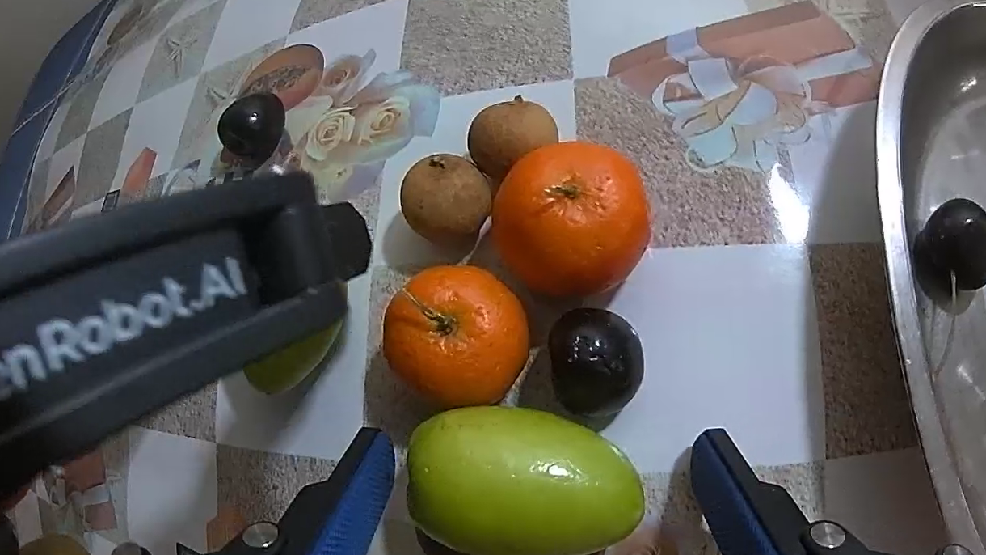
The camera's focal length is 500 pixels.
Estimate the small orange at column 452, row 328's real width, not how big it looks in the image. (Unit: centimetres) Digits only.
3.5
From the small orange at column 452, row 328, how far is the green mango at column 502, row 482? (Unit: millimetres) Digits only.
37
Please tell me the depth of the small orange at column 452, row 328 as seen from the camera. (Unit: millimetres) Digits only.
112
